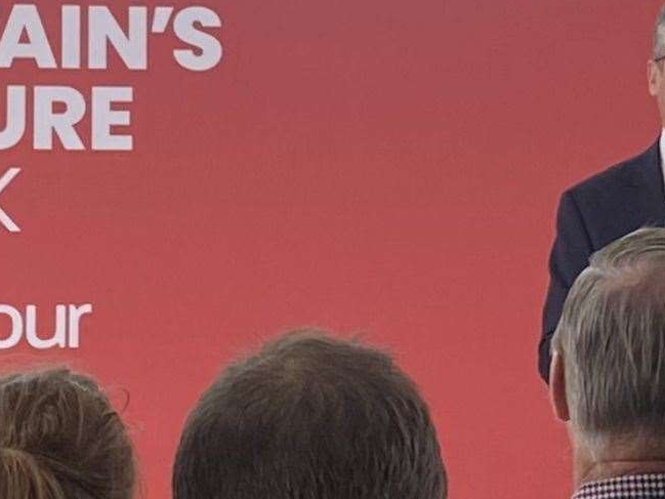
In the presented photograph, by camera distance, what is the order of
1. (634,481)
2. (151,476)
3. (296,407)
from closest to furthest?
(296,407) < (634,481) < (151,476)

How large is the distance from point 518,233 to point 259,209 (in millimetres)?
760

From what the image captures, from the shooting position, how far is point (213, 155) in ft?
16.7

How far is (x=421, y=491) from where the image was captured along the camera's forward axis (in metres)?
1.23

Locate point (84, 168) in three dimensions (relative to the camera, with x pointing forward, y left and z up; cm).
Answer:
(503, 70, 23)

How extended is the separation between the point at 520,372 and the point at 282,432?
395 centimetres

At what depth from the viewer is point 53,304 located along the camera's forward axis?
16.3 feet

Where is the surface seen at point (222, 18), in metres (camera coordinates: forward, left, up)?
(5.11, 0.32, 0.67)

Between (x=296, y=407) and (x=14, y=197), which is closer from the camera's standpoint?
(x=296, y=407)

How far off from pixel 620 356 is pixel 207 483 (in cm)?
72

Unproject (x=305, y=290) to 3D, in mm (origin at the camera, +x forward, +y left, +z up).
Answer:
(5066, 76, -117)

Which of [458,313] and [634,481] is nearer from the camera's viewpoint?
[634,481]

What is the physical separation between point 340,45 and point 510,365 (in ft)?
3.47

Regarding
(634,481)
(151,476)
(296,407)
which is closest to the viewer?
(296,407)

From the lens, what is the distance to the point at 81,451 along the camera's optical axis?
198 cm

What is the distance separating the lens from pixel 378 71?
5181 millimetres

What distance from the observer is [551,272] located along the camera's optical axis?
16.3ft

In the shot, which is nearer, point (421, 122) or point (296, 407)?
point (296, 407)

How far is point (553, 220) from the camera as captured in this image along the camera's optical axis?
5.16m

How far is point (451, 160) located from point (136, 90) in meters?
0.94

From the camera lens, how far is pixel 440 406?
5.06 meters

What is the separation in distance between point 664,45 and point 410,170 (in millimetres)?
814

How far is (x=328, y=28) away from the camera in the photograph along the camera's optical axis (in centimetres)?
518
